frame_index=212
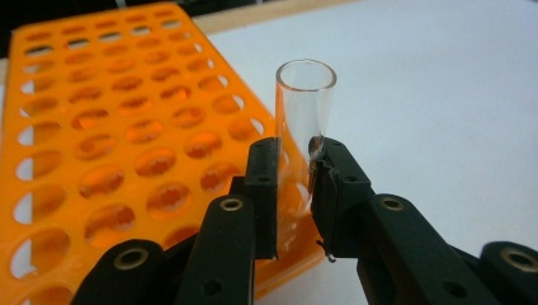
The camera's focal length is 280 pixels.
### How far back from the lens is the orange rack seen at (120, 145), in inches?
5.1 inches

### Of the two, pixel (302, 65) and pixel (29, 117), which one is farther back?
Pixel (29, 117)

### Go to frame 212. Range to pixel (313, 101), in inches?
2.7 inches

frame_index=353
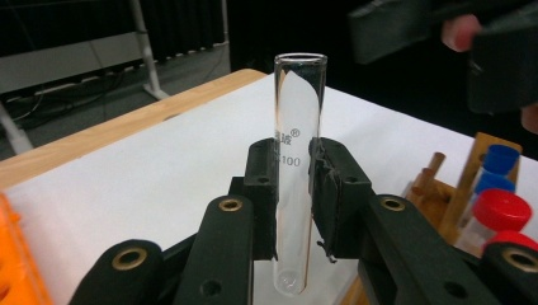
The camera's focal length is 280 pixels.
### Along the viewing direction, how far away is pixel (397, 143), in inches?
15.4 inches

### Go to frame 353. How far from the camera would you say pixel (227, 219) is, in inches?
2.6 inches

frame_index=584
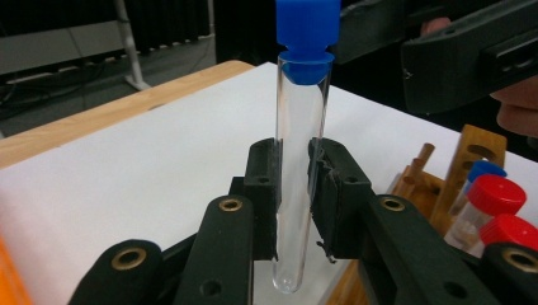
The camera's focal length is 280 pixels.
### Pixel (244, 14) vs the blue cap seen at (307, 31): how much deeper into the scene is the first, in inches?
46.5 inches

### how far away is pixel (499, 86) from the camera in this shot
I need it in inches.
3.3 inches

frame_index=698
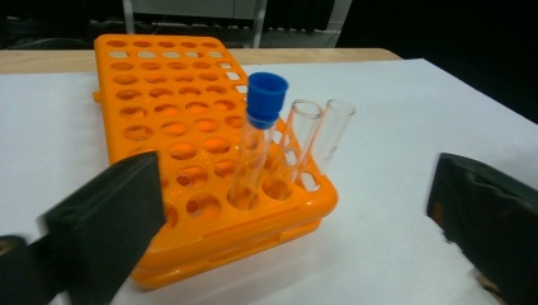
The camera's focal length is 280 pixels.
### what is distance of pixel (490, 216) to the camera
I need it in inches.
2.6 inches

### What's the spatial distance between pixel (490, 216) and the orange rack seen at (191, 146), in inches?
6.2 inches

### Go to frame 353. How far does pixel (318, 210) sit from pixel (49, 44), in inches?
77.4 inches

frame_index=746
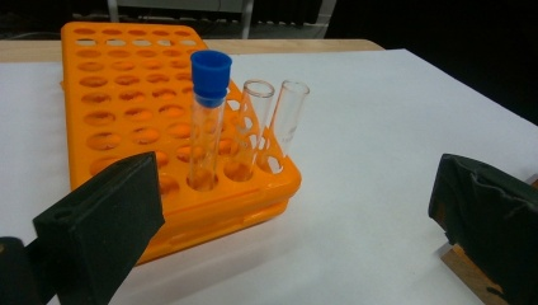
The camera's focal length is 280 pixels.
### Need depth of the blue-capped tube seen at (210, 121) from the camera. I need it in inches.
4.9 inches

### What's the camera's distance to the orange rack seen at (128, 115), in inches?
7.4 inches

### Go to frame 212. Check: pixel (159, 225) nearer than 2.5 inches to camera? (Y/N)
N

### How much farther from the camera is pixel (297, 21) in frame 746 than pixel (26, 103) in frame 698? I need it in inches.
86.5 inches

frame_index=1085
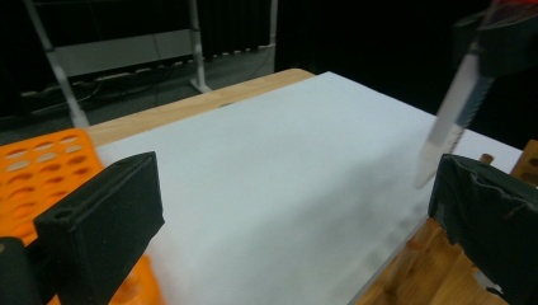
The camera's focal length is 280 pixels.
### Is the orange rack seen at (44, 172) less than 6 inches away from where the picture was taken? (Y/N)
N

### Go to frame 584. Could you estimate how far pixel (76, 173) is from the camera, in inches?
11.7 inches

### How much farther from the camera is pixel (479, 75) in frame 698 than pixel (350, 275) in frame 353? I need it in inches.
25.9 inches

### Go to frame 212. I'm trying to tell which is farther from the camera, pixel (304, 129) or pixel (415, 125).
Pixel (415, 125)

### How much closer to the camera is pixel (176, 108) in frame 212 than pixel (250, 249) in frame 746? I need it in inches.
1.4 inches

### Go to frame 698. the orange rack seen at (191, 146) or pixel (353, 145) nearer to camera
The orange rack seen at (191, 146)

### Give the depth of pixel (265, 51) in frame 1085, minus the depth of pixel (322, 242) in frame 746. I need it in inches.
93.7 inches

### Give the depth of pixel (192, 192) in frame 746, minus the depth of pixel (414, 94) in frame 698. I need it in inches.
-11.4 inches

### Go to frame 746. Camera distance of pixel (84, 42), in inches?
9.5 inches

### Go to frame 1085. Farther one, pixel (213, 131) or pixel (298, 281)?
Pixel (213, 131)

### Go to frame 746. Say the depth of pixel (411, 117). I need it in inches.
14.6 inches

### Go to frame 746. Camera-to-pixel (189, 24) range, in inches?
77.6 inches

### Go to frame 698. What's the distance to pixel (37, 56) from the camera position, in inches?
13.0 inches

